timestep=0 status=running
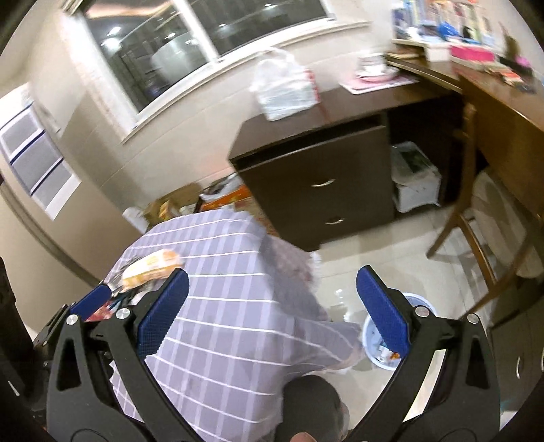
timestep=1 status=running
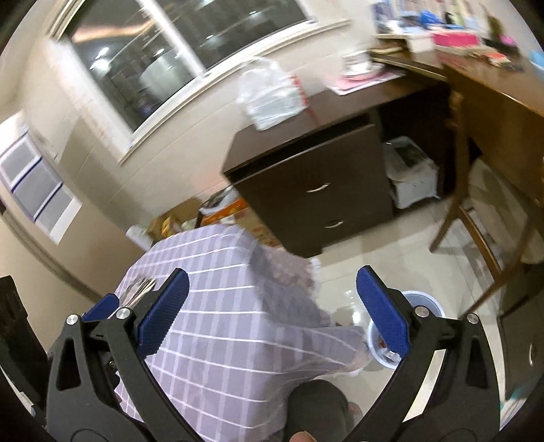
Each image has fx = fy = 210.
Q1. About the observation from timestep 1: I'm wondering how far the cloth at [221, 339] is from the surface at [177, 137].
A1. 112.4 cm

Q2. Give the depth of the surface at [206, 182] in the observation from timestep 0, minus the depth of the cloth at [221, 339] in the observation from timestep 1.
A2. 111.0 cm

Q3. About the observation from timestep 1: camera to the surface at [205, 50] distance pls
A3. 82.1 cm

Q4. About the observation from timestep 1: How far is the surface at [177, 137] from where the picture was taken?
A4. 106.4 cm

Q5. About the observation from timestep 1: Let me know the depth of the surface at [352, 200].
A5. 82.5 cm

